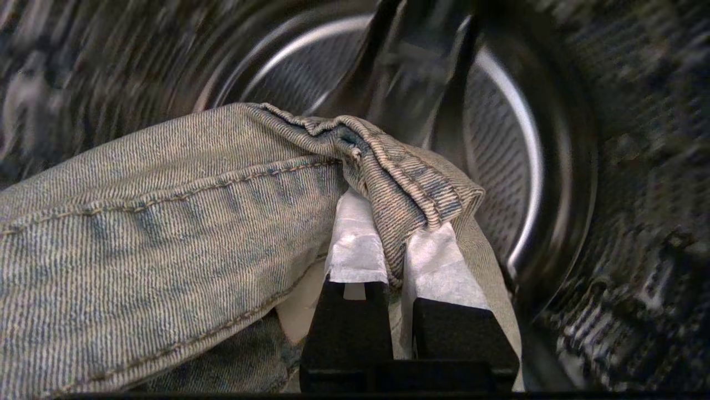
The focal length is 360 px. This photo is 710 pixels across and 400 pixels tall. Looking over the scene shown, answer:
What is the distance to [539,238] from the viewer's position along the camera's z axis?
462 mm

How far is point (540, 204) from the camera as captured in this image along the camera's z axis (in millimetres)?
462

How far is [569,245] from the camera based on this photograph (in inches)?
17.33

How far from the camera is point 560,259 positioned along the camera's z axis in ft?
1.465

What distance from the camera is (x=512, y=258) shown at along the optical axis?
47.6 centimetres
